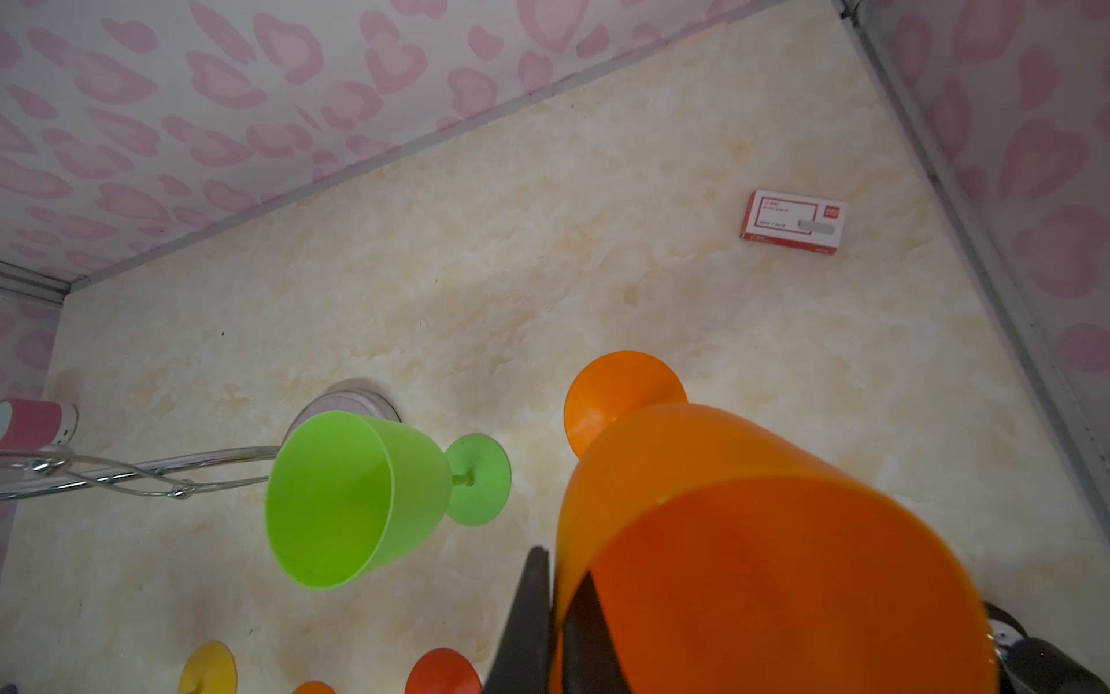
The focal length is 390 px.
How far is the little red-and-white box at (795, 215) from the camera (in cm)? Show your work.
Real span ≈ 4.3 cm
Edges: (789, 246), (799, 195)
Span in pixels = √((799 − 789)² + (246 − 195)²) = 52 px
Distance from the camera = focal length × real span ÷ span in pixels = 390 × 4.3 ÷ 52 = 32.2 cm
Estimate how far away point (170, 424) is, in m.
0.485
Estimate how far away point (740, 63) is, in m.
0.381
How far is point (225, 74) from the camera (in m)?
0.403
